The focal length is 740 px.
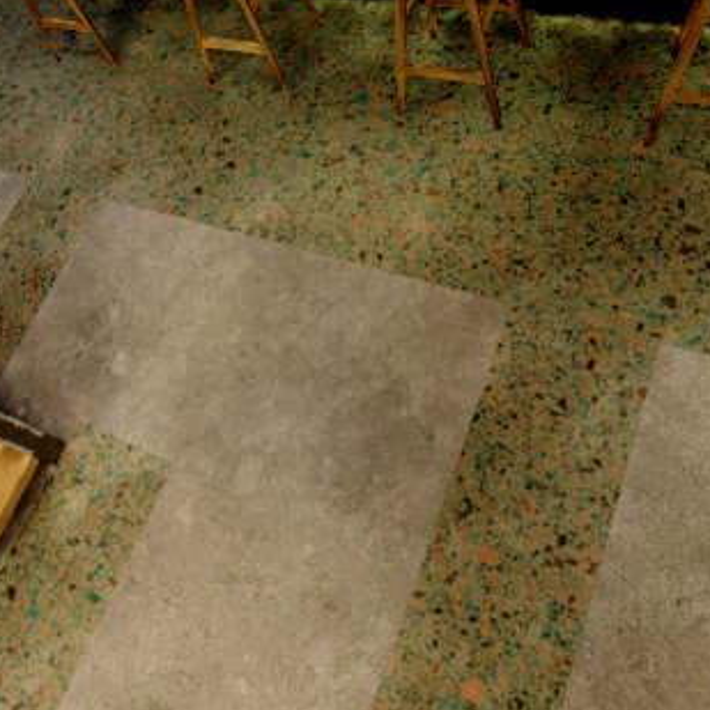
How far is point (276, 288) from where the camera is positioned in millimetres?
3027

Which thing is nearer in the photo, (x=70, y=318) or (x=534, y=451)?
(x=534, y=451)

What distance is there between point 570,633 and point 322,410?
1060mm

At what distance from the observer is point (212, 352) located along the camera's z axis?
9.81 feet

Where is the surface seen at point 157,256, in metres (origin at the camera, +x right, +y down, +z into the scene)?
(-0.90, -0.46, 3.23)

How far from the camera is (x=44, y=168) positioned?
3592mm

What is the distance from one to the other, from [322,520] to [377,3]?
8.00 ft

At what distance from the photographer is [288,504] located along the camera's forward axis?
2.71 metres

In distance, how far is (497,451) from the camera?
2.61 m

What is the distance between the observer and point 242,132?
3.37 m

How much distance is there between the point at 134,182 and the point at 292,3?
1.25 m

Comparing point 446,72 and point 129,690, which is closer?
point 129,690

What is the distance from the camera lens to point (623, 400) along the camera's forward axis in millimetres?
2578

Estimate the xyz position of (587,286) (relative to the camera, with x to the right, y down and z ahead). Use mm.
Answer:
(819, -266, 2739)

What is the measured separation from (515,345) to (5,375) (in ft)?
7.19

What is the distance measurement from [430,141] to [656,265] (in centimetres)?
102

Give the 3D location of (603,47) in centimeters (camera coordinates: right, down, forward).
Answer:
(103, -130, 308)

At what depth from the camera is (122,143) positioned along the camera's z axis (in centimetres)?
352

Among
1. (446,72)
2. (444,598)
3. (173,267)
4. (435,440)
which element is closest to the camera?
(444,598)

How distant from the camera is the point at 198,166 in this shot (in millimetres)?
3356

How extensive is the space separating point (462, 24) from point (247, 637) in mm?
2707

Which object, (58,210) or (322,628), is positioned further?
(58,210)

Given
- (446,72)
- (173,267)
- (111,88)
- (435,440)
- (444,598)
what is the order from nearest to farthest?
(444,598) → (435,440) → (446,72) → (173,267) → (111,88)
